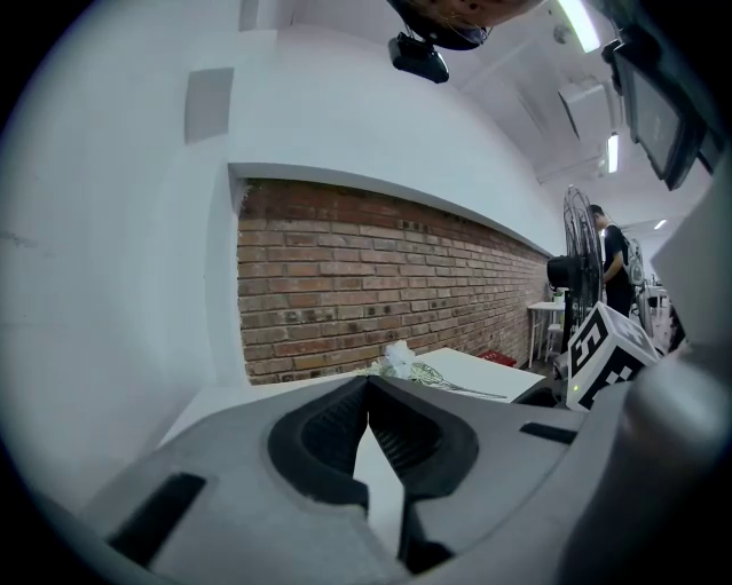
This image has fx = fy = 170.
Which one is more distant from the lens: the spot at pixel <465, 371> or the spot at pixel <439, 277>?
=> The spot at pixel <439, 277> lies farther out.
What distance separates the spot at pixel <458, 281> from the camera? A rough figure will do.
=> 97 cm.
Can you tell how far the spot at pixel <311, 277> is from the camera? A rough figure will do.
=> Roughly 63 cm.
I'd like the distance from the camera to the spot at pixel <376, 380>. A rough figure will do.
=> That's 10 cm.
